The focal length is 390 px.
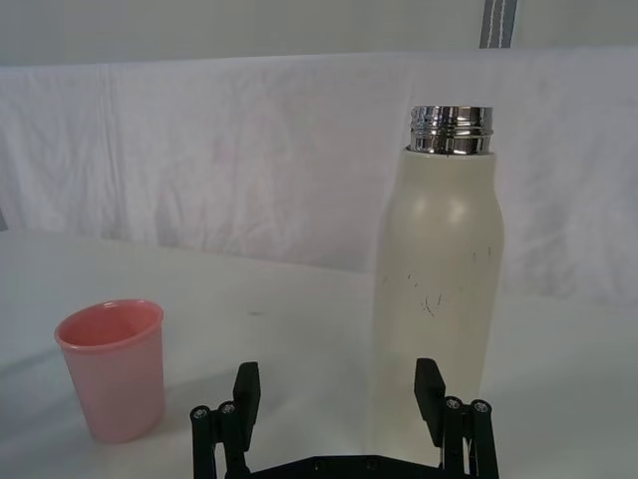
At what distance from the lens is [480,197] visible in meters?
0.191

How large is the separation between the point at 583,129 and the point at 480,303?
422mm

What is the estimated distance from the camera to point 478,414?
0.145 meters

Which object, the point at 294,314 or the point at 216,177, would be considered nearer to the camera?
the point at 294,314

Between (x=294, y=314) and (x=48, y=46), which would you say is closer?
(x=294, y=314)

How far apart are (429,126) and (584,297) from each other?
491 mm

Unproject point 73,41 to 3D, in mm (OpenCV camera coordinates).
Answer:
(-603, -493, 938)

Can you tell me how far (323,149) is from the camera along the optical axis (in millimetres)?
600

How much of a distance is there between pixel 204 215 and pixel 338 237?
0.815 feet

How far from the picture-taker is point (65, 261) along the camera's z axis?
614mm

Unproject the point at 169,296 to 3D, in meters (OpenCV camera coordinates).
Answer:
(-0.195, 0.065, 0.498)

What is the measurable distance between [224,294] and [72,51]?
2.767 ft

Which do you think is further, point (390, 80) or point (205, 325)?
point (390, 80)

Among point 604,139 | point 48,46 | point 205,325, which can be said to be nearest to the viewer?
point 205,325

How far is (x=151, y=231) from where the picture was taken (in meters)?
0.748

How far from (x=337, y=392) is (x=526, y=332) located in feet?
0.751

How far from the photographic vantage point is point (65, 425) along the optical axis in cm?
29.2

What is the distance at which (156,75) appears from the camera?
2.155 feet

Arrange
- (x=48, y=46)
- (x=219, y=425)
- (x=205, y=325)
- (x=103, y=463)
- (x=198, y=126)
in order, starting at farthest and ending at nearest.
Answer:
(x=48, y=46), (x=198, y=126), (x=205, y=325), (x=103, y=463), (x=219, y=425)

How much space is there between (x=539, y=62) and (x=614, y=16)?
270 millimetres

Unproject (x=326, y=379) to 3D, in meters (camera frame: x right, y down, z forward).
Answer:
(0.003, 0.118, 0.346)

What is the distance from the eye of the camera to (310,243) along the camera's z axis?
653mm

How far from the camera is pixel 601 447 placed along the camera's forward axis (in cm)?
27.4
